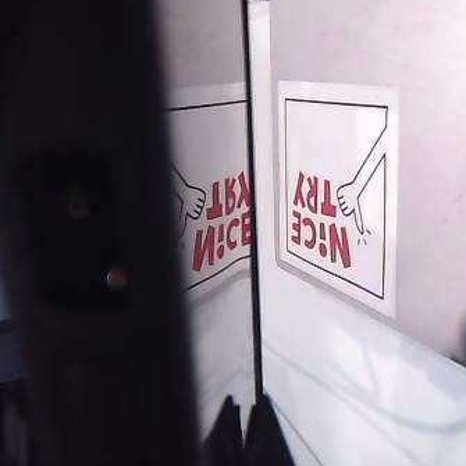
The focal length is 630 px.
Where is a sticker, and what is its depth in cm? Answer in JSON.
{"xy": [338, 170], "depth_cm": 26.9}
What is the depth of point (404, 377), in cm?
27.7
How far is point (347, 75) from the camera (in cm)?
25.7
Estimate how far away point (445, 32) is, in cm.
20.8
